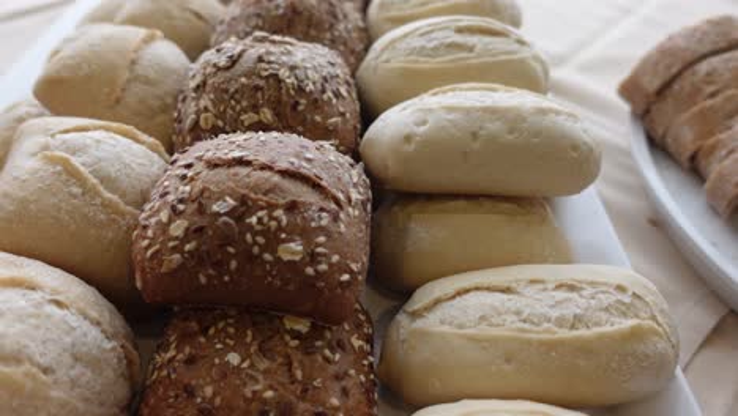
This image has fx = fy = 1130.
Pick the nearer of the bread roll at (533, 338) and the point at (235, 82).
the bread roll at (533, 338)

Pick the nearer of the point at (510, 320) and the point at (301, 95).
the point at (510, 320)

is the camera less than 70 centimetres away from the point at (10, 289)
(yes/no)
yes

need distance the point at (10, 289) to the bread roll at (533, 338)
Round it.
17 centimetres

